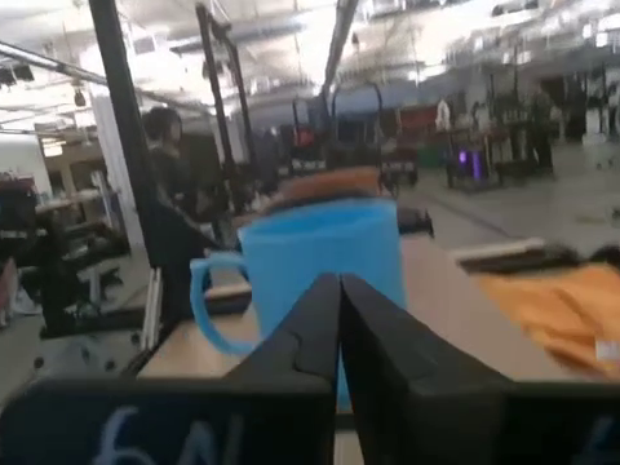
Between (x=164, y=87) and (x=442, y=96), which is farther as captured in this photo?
(x=442, y=96)

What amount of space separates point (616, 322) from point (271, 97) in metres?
4.394

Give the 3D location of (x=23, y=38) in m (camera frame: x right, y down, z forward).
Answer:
(-2.734, -1.859, 3.864)

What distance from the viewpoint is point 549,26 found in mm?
4910

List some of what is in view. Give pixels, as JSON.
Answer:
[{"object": "blue mug", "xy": [310, 275]}]

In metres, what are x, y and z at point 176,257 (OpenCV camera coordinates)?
(-0.253, 0.047, 0.786)

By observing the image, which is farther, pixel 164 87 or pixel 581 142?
pixel 581 142

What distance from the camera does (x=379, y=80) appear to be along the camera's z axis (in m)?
4.940

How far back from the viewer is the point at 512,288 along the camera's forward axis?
613 millimetres

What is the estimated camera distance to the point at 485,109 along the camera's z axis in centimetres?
509.6

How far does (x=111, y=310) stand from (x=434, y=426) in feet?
3.089

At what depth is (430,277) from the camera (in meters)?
0.373

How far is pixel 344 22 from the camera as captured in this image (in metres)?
4.624

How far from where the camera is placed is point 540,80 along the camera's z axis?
5.039 metres

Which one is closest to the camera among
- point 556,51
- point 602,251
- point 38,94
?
point 602,251

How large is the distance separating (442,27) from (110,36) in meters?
4.990

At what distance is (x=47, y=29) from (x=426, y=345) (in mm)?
5065

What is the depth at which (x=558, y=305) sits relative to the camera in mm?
556
